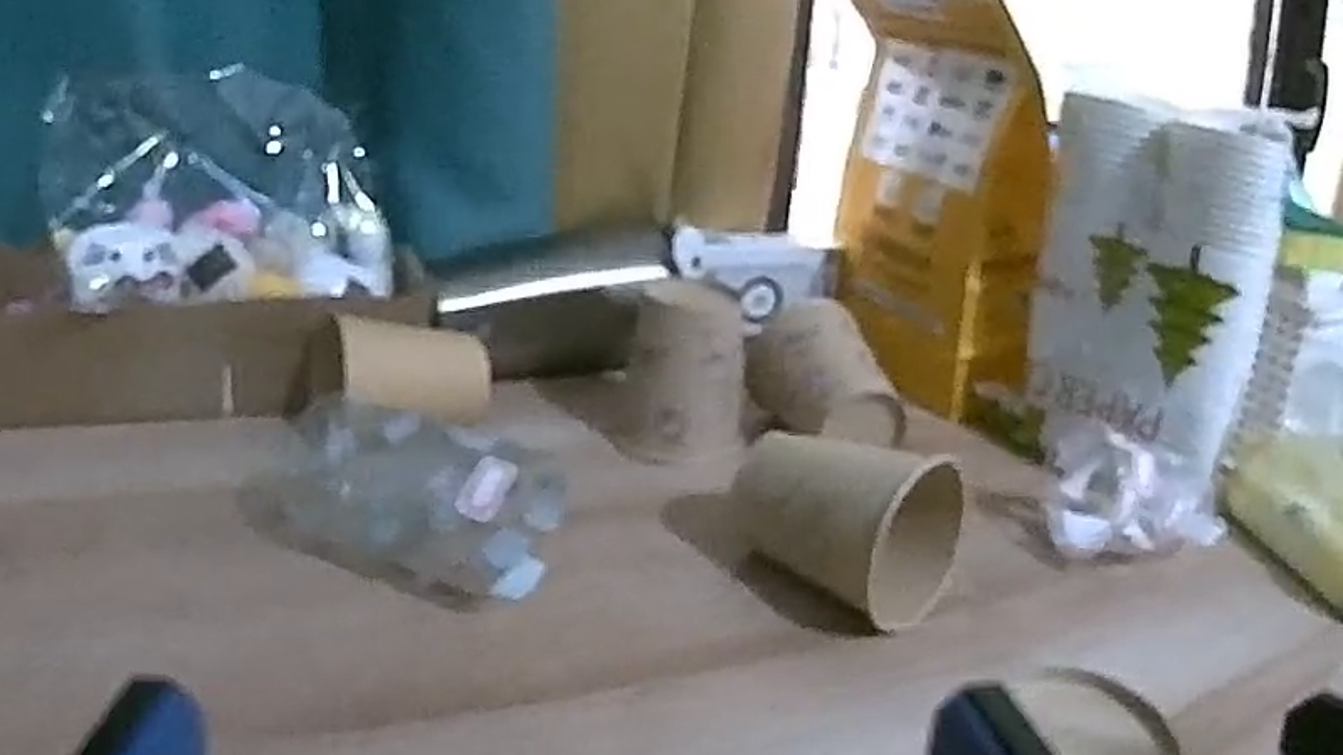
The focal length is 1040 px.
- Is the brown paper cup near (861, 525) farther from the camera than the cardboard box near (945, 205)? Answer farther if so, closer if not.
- Closer
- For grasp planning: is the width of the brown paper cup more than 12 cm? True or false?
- False
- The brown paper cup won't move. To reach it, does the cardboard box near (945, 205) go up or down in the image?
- Down
